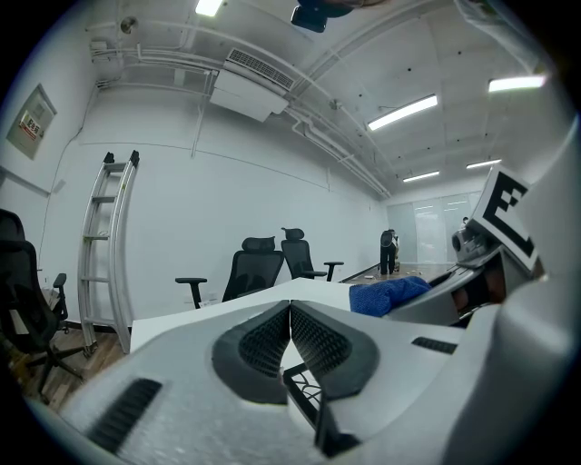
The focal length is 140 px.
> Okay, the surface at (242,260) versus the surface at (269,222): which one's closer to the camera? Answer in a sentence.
Comparing the surface at (242,260) with the surface at (269,222), the nearer to the camera is the surface at (242,260).
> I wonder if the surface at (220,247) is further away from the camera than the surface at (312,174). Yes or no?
No.
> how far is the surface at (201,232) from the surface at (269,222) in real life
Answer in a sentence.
A straight line from the surface at (269,222) to the surface at (201,232) would be 3.1 ft long.
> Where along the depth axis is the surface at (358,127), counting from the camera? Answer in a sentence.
The camera is separated from the surface at (358,127) by 8.4 ft.
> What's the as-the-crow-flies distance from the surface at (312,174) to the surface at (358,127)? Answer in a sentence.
The real-world distance between the surface at (312,174) and the surface at (358,127) is approximately 5.5 ft.
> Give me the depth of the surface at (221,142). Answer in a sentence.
Measured from the camera, the surface at (221,142) is 5.4 ft away.
